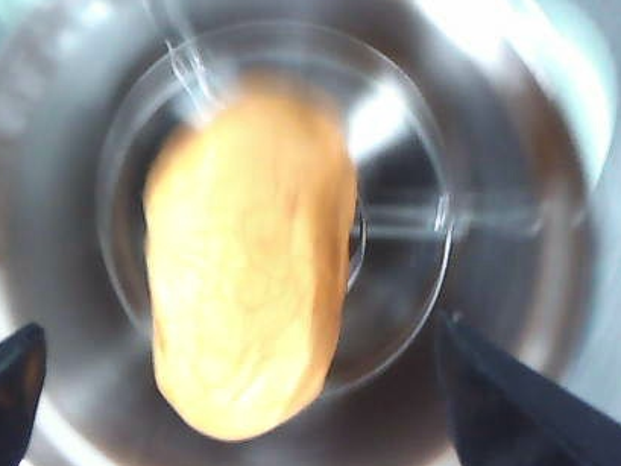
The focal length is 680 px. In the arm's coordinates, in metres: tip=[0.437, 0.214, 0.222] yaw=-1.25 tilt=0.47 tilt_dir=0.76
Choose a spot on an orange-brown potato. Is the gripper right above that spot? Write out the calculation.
Orange-brown potato: at (246, 252)
Where the gripper would land: (281, 311)
Offset right in the image ≈ -0.008 m
Offset up in the image ≈ 0.014 m
Image right, in the arm's axes = (cos(yaw), sin(yaw)) = (cos(-1.25), sin(-1.25)) = (0.315, -0.949)
Image up, in the arm's axes = (-sin(yaw), cos(yaw)) = (0.949, 0.315)
Move = offset right · image right + offset up · image up = -0.008 · (0.315, -0.949) + 0.014 · (0.949, 0.315) = (0.011, 0.012) m
Goal = tip + move = (0.437, 0.214) + (0.011, 0.012) = (0.448, 0.226) m
Length of the move = √(0.011² + 0.012²) = 0.016 m
Lined up (within 0.02 m)? 0.016 < 0.02, so yes
